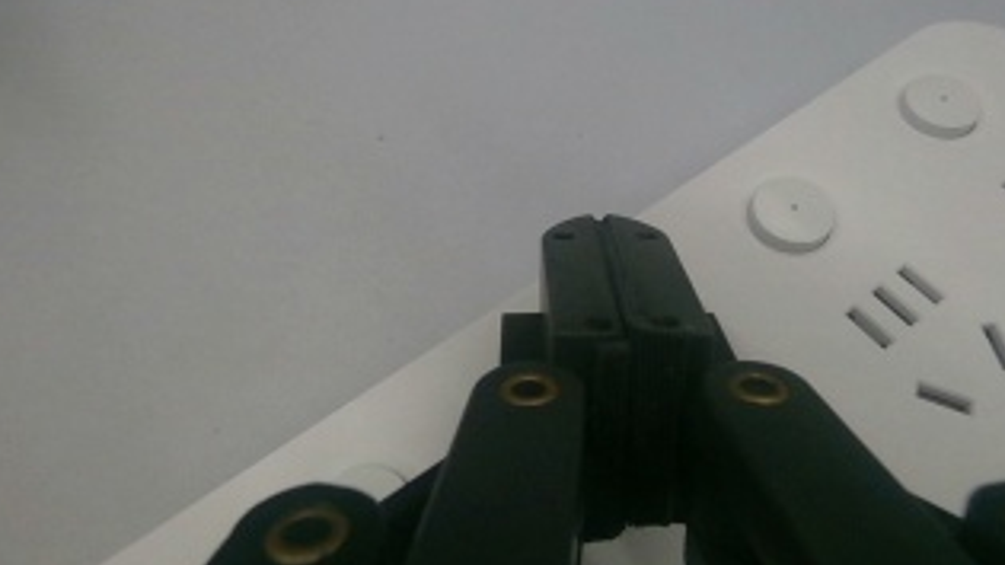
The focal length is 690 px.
I'd like the distance from the camera to the round buttons. -> The camera is 12 cm from the round buttons.
Planning a pinch grasp: is the round buttons narrower than the 3.5 cm finger gap? (yes/no) -> yes
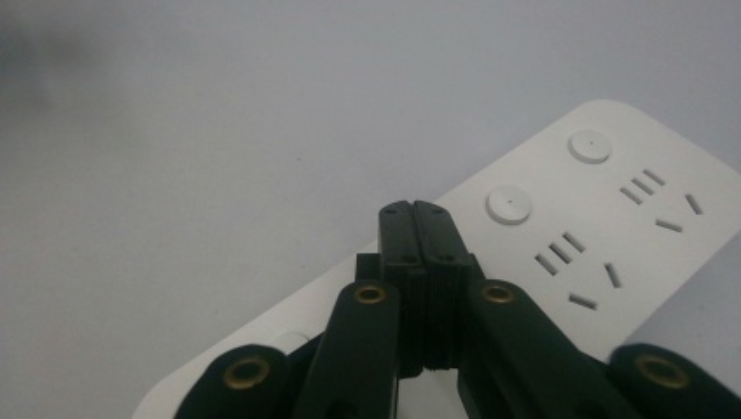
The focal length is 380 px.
I'd like the distance from the camera to the round button. -> The camera is 13 cm from the round button.
Planning a pinch grasp: is the round button narrower than the 3 cm finger gap? (yes/no) -> yes
